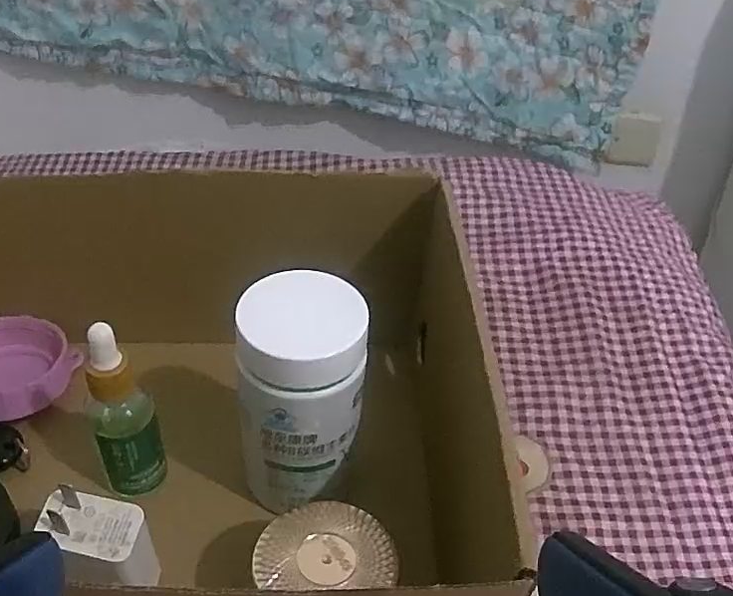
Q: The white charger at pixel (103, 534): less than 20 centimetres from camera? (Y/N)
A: N
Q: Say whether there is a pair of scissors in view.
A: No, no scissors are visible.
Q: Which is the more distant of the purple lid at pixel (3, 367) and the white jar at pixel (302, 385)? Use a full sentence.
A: Depth comparison of the purple lid at pixel (3, 367) and the white jar at pixel (302, 385): the farther is the purple lid.
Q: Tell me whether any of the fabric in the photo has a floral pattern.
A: Yes, some of it does.
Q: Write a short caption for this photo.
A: An open cardboard box on a checked cloth holds a white jar, a dropper bottle, a charger and other small items.
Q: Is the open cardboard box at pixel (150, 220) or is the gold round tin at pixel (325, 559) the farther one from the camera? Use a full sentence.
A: Depth comparison of the open cardboard box at pixel (150, 220) and the gold round tin at pixel (325, 559): the farther is the open cardboard box.
